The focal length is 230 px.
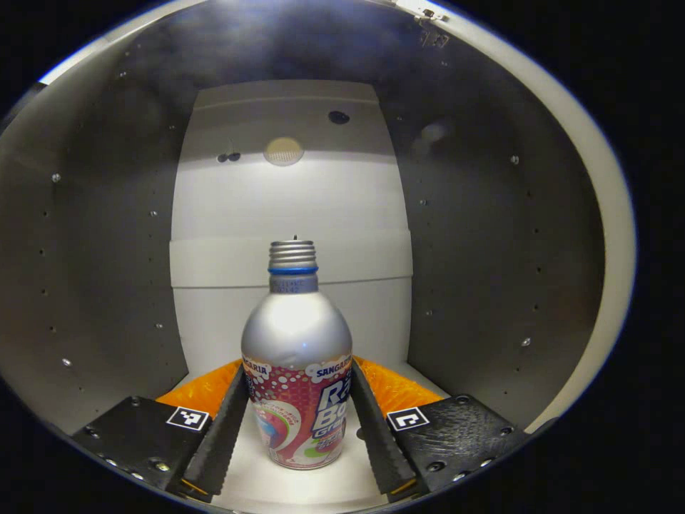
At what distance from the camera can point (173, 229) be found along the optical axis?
0.865 feet

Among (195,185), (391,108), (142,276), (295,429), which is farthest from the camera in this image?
(391,108)

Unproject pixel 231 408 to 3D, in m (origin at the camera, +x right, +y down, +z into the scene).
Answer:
(-0.049, 0.084, 0.077)

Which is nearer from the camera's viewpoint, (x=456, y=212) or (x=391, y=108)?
(x=456, y=212)

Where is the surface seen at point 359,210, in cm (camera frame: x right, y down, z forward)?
(2.7, -7.8, 32.9)

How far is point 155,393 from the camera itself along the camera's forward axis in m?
0.156

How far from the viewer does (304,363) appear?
89mm

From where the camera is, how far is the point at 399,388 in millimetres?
100

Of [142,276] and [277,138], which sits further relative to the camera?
[277,138]

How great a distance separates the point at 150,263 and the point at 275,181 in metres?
0.216

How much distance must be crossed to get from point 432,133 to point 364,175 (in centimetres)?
13.5

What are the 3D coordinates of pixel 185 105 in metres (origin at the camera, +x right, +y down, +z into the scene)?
(-0.259, -0.312, 0.244)

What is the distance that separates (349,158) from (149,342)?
16.11 inches

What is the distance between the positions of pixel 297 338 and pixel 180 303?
0.889ft

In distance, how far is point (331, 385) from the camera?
9.6 centimetres

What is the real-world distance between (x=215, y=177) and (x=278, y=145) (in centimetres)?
11.2

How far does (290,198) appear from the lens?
1.006ft

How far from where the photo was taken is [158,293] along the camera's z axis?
8.76 inches

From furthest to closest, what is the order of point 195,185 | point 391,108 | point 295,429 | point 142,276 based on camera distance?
point 391,108
point 195,185
point 142,276
point 295,429

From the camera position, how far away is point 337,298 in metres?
0.310

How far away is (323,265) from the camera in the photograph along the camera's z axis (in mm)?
305

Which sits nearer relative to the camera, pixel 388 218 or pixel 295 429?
pixel 295 429

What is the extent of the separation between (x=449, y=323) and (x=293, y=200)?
0.893 ft
